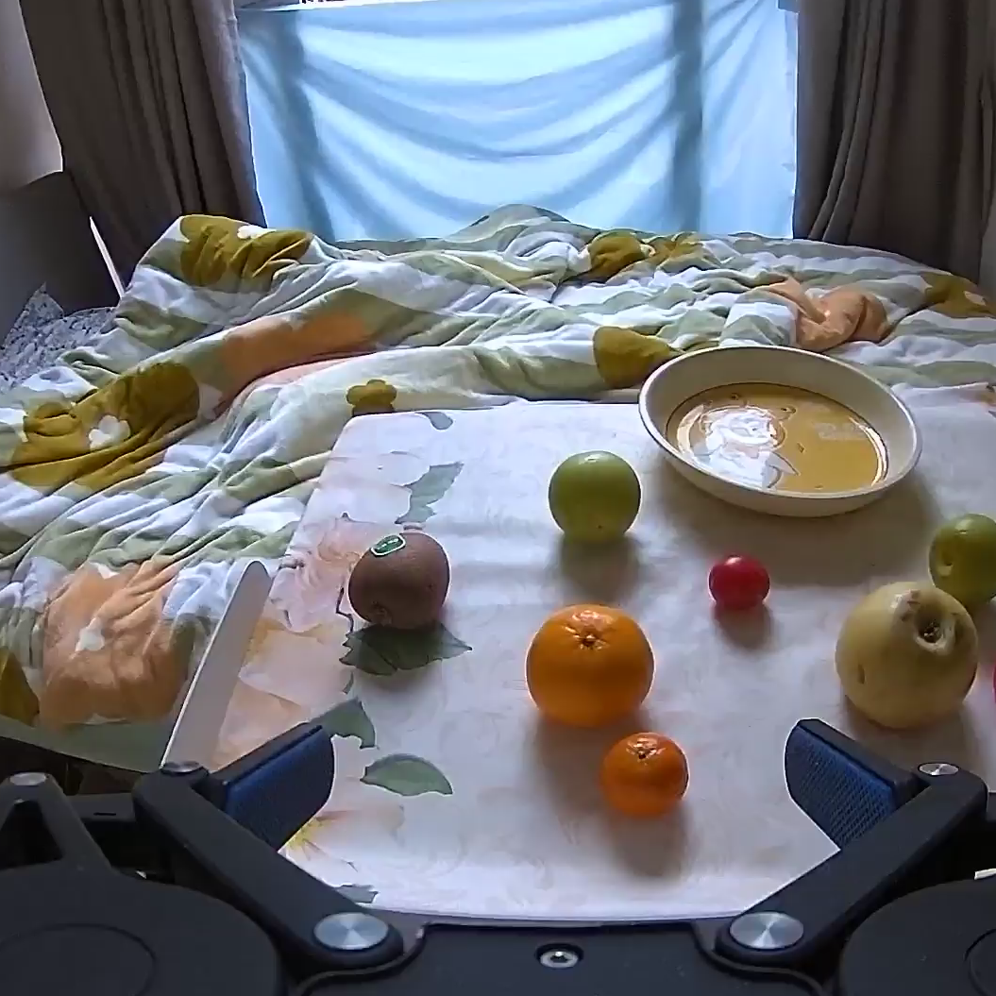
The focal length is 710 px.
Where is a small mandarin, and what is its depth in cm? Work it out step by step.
Location: (643, 772)
Opposite edges: (599, 775), (688, 775)
Size in pixels = 688 − 599 = 89 px
Real size ≈ 3.7 cm
Distance from the camera = focal length × real size / size in pixels = 710 × 3.7 / 89 = 29.5 cm
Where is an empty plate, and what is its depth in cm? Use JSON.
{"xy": [897, 424], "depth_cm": 45.6}
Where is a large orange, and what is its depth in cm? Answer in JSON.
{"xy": [589, 664], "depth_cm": 30.2}
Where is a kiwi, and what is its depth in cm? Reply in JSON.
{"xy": [400, 579], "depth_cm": 35.6}
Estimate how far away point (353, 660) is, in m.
0.364
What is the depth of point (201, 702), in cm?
31.1
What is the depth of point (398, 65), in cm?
127.8
